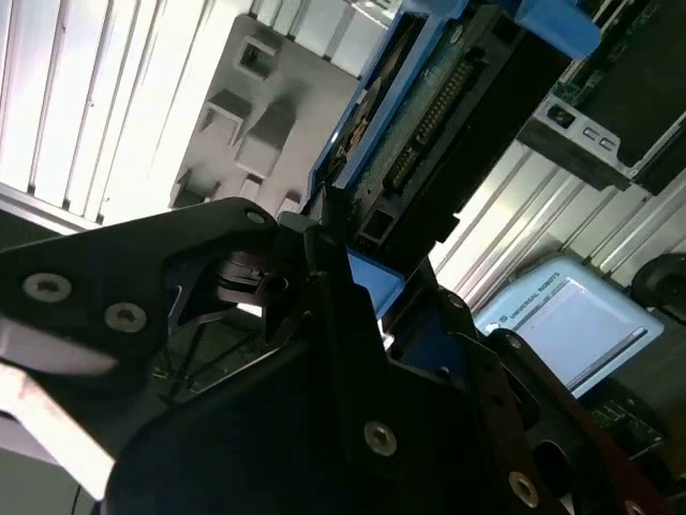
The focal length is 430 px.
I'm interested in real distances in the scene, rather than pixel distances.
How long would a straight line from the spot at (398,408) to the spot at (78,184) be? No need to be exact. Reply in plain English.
About 530 mm, straight-line.
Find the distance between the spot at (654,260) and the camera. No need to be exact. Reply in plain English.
About 535 mm.
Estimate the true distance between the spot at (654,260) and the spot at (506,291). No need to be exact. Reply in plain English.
My estimate is 201 mm.
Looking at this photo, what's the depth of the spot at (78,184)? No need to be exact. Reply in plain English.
Its depth is about 487 mm.
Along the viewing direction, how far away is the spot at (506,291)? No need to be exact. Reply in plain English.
Approximately 519 mm.
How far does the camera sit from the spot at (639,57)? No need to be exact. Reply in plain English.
Roughly 373 mm.
